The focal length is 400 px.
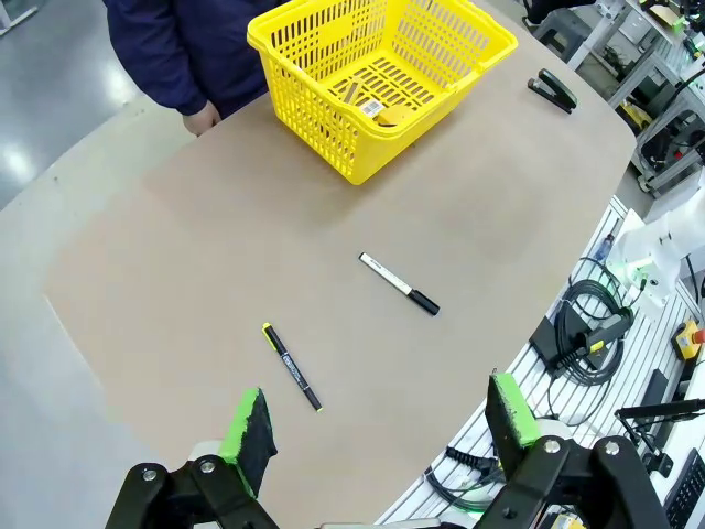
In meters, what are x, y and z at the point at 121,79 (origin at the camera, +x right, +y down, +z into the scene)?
(-1.178, -0.964, 1.635)

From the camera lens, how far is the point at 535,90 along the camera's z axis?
75.9cm

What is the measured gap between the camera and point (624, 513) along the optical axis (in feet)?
0.215

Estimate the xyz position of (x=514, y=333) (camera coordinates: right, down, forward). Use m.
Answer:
(0.250, 0.099, 0.576)

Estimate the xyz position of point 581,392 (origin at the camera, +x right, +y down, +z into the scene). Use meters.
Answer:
(0.481, 0.261, 0.717)

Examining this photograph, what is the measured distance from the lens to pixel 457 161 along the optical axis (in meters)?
0.656

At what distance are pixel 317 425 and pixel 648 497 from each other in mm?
464

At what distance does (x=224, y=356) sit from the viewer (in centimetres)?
49.7

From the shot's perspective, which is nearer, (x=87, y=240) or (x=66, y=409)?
(x=87, y=240)

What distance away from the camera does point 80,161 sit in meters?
1.461

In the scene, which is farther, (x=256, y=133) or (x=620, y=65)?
(x=620, y=65)

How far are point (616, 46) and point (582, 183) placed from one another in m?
3.140

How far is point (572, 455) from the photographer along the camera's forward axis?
0.091 meters

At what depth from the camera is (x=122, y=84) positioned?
1.627m

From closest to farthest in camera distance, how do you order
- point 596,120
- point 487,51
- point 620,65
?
1. point 487,51
2. point 596,120
3. point 620,65

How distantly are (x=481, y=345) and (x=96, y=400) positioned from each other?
1.347 metres

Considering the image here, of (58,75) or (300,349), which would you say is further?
(58,75)

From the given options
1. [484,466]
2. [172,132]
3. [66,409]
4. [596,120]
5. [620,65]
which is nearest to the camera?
[484,466]

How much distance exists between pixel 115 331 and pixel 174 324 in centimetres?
9.1

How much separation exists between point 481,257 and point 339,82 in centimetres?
39.4

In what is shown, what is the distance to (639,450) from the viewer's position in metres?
0.685

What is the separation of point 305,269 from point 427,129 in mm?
314

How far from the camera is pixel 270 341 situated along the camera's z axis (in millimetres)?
512
